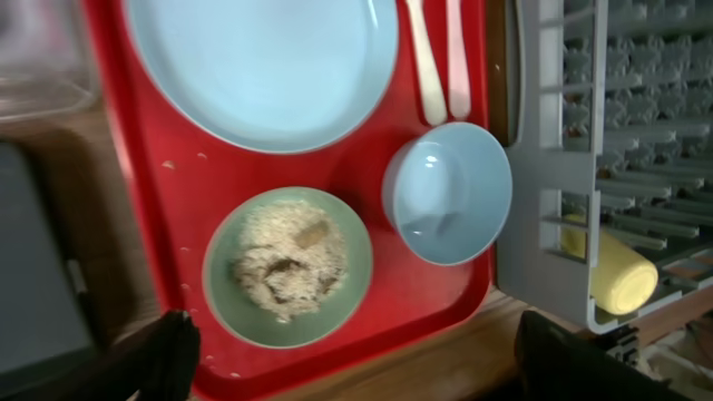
The thin white plastic fork at pixel (429,81) — depth? (in millimetres) Return JSON.
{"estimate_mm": 316}
From the pale green bowl at pixel (253,324), how far is the light blue plate at pixel (271,68)? (in millimetres) Return JSON.
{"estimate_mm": 190}
distance camera the pale green bowl
(in millimetres) Return JSON.
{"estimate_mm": 263}
